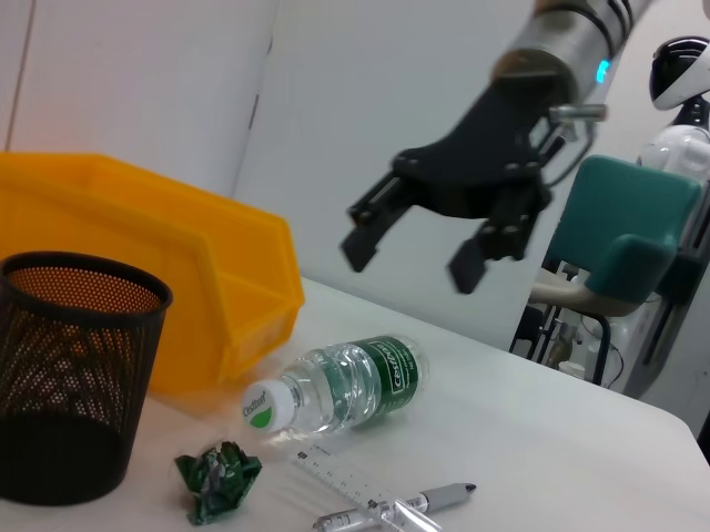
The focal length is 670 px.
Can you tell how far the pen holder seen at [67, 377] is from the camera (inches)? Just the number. 12.6
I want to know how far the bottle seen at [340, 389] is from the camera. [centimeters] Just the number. 46.0
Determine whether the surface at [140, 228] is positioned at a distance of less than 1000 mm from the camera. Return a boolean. True
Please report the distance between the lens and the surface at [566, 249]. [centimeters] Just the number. 179.7
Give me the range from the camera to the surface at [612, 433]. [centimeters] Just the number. 65.1
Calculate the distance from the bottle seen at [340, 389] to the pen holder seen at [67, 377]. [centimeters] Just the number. 19.1
